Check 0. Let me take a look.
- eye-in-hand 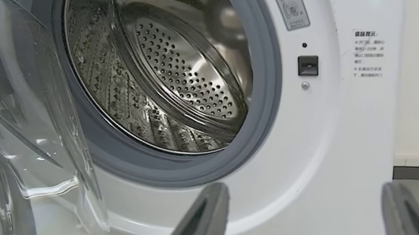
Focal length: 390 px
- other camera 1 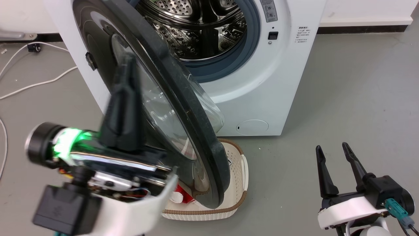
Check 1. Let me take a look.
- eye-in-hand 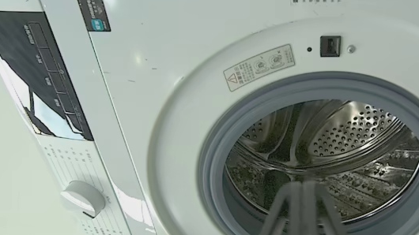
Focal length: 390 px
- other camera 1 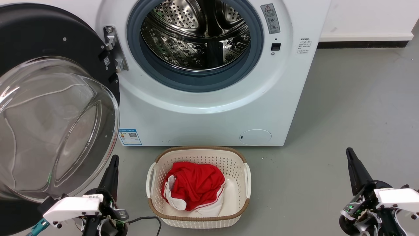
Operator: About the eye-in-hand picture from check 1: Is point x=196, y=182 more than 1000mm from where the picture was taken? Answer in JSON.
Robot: {"result": false}
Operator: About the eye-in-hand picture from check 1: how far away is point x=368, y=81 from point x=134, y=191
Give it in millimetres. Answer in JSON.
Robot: {"result_mm": 338}
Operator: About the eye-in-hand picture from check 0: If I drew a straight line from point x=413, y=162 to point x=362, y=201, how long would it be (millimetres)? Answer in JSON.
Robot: {"result_mm": 649}
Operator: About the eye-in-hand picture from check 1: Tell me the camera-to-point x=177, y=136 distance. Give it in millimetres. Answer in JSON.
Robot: {"result_mm": 507}
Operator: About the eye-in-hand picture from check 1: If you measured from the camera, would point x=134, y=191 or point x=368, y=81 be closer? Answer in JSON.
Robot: {"result": "point x=368, y=81"}
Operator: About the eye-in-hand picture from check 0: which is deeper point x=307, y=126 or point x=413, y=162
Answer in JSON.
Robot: {"result": "point x=413, y=162"}
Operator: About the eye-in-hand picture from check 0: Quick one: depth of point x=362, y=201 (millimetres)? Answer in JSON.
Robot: {"result_mm": 447}
